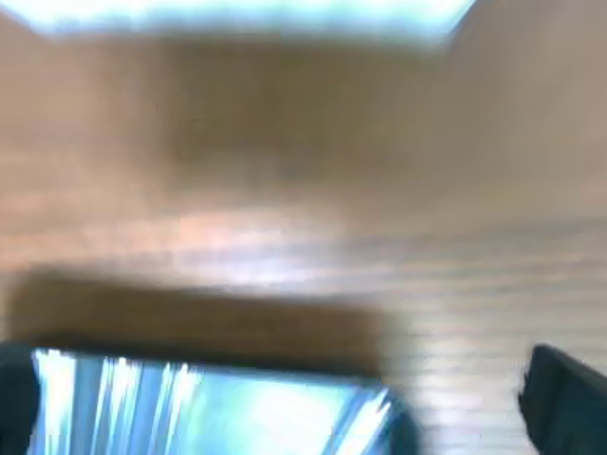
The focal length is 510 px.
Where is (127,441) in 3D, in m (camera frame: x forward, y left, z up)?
(0.219, 0.076, -0.093)

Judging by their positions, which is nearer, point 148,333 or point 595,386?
point 595,386

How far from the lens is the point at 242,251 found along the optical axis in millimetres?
214

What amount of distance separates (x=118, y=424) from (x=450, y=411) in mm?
142

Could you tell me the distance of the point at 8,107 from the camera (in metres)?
0.208

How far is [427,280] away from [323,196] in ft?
0.180

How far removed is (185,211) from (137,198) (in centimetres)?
2.1

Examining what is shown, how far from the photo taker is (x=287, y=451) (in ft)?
0.716

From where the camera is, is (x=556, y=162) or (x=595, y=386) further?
(x=556, y=162)

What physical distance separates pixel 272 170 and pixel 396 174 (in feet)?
0.166

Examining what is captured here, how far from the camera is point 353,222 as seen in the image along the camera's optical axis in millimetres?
212

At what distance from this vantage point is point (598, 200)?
0.210 meters

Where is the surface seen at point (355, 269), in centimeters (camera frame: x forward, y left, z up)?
(21.4, -2.1, -1.7)

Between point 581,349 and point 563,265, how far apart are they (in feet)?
0.117

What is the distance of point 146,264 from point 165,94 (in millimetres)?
71

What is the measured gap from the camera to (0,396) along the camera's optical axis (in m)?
0.082

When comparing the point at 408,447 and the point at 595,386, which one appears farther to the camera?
the point at 408,447

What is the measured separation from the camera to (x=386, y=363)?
0.217 metres

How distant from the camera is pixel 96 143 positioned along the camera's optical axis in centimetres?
21.0

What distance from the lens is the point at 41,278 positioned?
0.705ft

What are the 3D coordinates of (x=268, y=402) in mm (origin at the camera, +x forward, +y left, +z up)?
(217, 15, -74)
